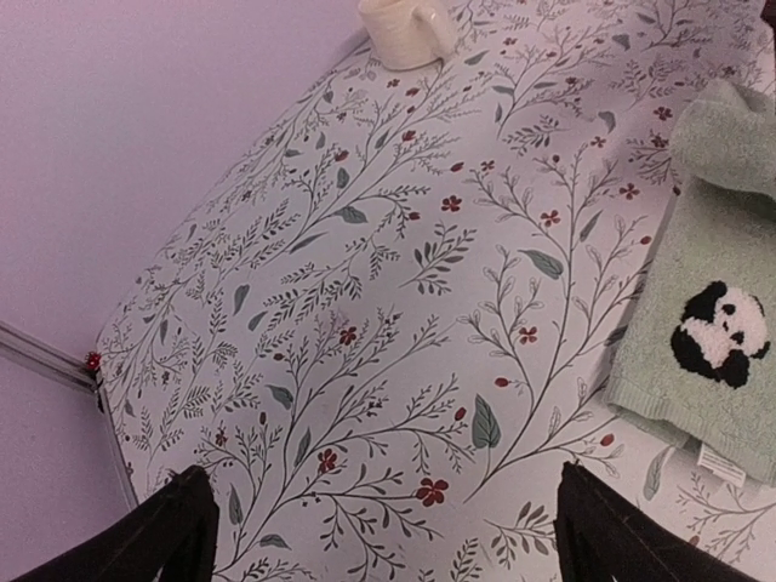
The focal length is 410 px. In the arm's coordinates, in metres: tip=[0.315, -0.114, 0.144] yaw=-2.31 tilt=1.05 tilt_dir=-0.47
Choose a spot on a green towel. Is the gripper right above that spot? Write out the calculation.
Green towel: at (694, 372)
Where the gripper would land: (490, 499)
Offset right in the image: about 0.123 m
Offset up in the image: about 0.047 m
Image right, in the arm's axes = (cos(yaw), sin(yaw)) = (cos(-2.31), sin(-2.31)) = (-0.674, -0.739)
Image up, in the arm's axes = (-sin(yaw), cos(yaw)) = (0.739, -0.674)
Move = offset right * image right + offset up * image up = 0.123 * (-0.674, -0.739) + 0.047 * (0.739, -0.674) = (-0.048, -0.123) m
Goal = tip + move = (0.315, -0.114) + (-0.048, -0.123) = (0.267, -0.237) m
Distance to move = sqrt((-0.048)^2 + (-0.123)^2) = 0.132 m
Lined up (within 0.02 m)? 0.132 >= 0.02, so no
